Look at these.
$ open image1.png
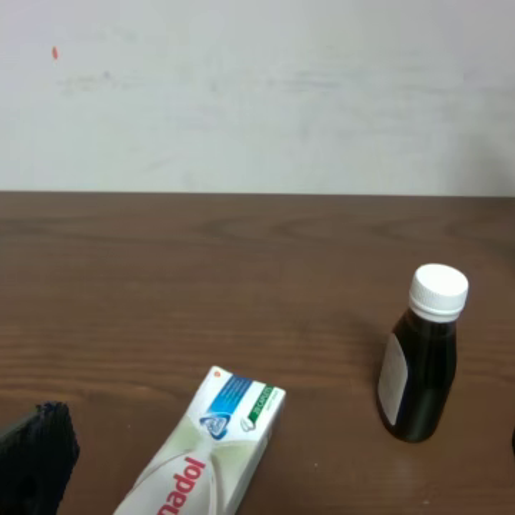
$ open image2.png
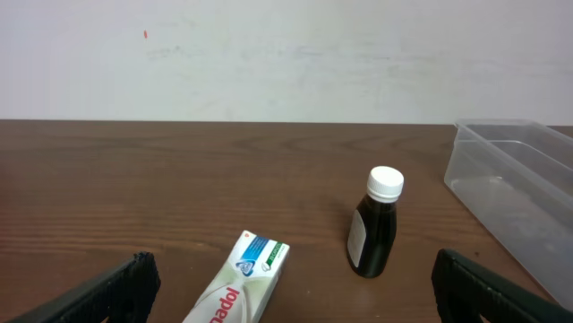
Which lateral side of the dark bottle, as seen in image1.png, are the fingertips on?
left

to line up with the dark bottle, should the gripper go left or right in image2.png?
right

